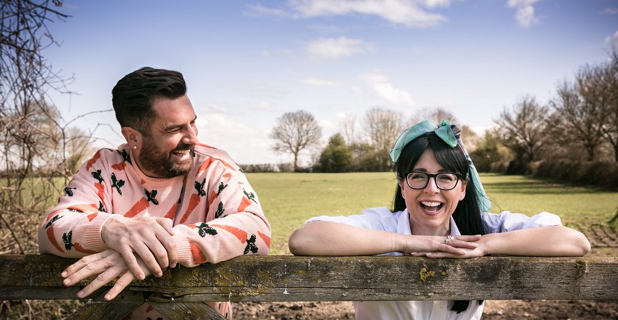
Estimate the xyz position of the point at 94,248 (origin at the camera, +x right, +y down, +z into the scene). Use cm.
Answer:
(-89, 37, 194)

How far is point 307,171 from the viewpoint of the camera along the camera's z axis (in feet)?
192

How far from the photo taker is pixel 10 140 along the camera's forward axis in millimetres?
5125

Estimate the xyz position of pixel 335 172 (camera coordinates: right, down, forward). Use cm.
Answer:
(325, 159, 5738)

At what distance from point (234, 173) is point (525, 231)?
57.6 inches

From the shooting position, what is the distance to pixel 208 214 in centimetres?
245

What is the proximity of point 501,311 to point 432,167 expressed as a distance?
14.3ft

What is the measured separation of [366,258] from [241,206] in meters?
0.75

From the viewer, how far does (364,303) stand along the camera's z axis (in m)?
2.40

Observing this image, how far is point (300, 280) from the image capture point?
181cm

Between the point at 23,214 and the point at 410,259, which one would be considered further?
the point at 23,214

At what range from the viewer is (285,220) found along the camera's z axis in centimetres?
1401

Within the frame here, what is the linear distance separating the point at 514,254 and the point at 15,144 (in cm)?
529

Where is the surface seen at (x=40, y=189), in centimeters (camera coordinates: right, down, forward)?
(-322, 36, 558)

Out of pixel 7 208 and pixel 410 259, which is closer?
pixel 410 259

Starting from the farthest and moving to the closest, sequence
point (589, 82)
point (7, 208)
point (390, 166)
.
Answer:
point (390, 166), point (589, 82), point (7, 208)

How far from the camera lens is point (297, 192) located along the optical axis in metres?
25.8

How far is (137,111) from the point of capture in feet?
8.32

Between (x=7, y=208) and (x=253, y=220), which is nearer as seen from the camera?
(x=253, y=220)

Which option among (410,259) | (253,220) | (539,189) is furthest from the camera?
(539,189)

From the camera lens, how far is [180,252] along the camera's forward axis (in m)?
1.75

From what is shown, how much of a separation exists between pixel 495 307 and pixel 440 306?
4404 mm

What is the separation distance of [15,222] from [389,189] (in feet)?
83.9
